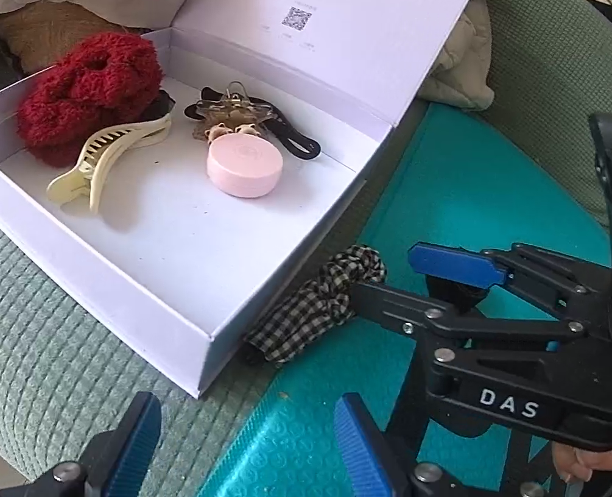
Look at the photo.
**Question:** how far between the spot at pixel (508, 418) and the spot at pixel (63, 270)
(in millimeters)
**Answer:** around 204 millimeters

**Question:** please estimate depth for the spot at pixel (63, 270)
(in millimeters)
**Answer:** around 157 millimeters

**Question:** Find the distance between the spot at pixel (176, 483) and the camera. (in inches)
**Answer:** around 5.3 inches

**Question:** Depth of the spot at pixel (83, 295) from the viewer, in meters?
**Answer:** around 0.160 meters

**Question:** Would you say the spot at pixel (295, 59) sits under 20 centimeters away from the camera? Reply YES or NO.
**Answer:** NO

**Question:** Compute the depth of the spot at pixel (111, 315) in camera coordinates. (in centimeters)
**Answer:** around 15.4 centimeters

